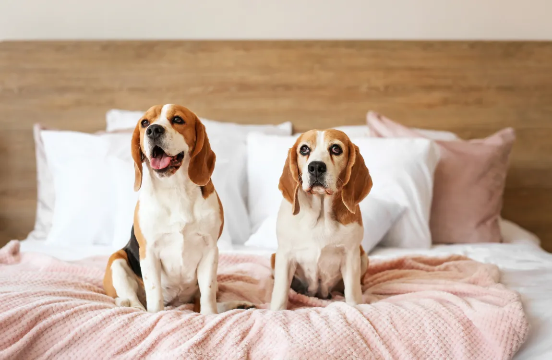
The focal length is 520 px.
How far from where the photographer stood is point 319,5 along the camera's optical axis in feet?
8.63

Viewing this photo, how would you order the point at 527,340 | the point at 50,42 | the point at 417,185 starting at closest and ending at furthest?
the point at 527,340 < the point at 417,185 < the point at 50,42

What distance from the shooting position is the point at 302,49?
2.62m

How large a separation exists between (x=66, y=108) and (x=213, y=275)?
5.63 ft

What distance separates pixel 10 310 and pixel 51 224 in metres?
1.47

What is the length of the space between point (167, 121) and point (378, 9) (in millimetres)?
1813

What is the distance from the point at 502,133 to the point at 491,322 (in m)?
1.46

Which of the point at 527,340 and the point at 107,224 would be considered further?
the point at 107,224

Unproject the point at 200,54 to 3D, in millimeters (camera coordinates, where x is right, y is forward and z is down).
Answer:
(-377, 2598, -628)

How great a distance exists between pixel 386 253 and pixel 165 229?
38.7 inches

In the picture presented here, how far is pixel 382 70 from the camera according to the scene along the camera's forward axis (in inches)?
104

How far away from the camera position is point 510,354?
1.08 metres

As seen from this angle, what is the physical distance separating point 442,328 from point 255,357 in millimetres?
415

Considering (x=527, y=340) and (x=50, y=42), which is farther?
(x=50, y=42)

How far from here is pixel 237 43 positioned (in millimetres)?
2604

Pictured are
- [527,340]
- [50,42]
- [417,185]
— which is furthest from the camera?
[50,42]

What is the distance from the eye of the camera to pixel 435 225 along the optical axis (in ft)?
7.25

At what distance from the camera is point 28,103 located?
2596mm

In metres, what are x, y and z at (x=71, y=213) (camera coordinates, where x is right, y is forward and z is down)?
(-0.85, 2.16, 0.14)

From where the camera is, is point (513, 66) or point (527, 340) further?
point (513, 66)

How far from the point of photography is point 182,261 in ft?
4.11

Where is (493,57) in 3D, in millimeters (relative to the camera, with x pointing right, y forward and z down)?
(1107, 2652, -621)

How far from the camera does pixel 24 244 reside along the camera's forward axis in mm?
2186
